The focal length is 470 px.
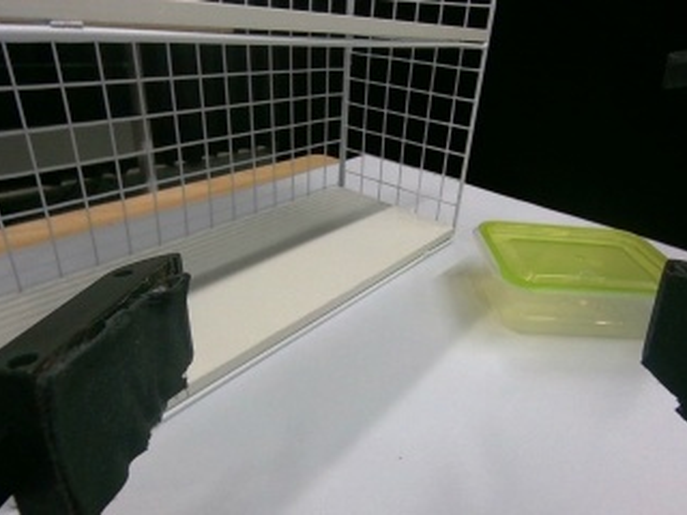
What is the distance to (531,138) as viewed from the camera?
0.744 m

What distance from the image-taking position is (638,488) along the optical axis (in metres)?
0.230

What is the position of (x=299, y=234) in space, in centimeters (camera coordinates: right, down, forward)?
(-4.0, -2.1, 43.6)

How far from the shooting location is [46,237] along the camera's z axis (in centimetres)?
42.6

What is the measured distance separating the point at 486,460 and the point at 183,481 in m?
0.153

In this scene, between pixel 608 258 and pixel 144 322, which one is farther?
pixel 608 258

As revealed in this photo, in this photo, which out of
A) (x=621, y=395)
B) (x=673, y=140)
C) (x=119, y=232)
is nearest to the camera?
(x=621, y=395)

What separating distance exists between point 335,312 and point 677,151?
57.6 centimetres

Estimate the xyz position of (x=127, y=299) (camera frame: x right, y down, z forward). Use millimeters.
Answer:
(-33, 7, 75)

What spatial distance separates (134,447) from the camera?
7.4cm

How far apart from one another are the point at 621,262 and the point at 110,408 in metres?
0.404

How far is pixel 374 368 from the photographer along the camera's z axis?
30.3 centimetres

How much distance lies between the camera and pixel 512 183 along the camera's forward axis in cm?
78.7

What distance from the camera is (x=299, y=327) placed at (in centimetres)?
32.6

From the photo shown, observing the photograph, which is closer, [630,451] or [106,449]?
[106,449]

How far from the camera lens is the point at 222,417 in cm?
26.2

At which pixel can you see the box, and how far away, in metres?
[569, 275], 0.341 metres

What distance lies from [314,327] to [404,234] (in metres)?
0.158
